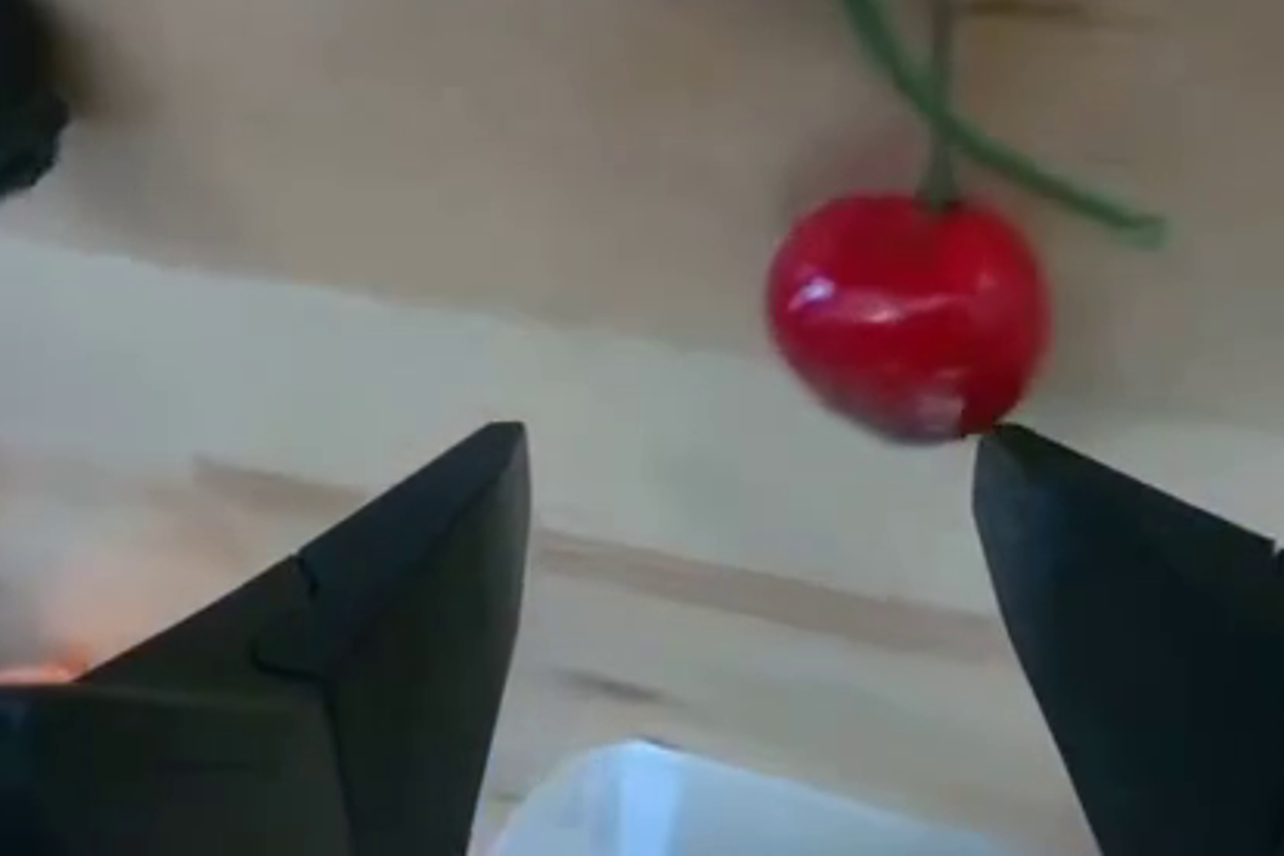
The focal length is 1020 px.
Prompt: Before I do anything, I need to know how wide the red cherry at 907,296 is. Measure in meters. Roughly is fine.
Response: 0.02

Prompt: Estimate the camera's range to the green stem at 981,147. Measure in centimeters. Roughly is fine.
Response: 9

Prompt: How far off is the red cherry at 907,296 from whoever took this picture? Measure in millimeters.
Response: 84

